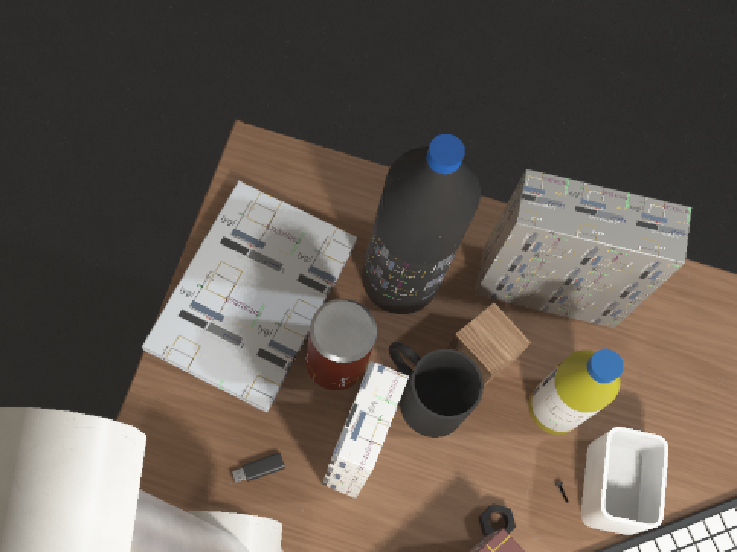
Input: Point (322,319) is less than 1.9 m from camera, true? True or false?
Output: True.
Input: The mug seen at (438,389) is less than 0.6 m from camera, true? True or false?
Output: False.
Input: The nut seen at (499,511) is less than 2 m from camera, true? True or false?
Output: True.
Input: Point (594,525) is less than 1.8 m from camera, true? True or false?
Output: True.
